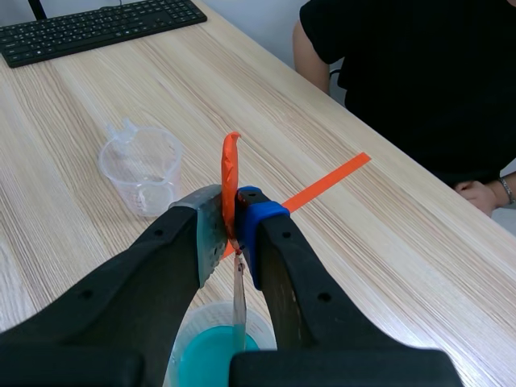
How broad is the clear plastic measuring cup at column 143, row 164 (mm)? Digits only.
90
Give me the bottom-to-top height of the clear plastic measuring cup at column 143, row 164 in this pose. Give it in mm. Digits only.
89
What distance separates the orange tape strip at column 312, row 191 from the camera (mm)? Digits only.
474
